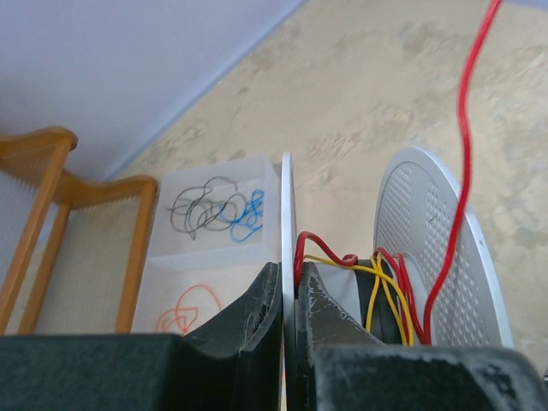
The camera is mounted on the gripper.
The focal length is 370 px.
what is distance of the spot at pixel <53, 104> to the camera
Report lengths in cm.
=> 62.2 cm
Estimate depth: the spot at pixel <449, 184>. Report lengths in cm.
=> 13.6 cm
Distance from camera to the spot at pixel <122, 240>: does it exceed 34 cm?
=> yep
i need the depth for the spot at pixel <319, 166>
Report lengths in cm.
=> 57.1 cm
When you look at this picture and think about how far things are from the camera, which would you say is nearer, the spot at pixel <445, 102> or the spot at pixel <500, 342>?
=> the spot at pixel <500, 342>
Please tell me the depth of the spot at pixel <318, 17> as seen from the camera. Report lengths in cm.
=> 77.0 cm
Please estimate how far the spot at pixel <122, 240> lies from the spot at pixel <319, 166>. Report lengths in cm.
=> 34.3 cm
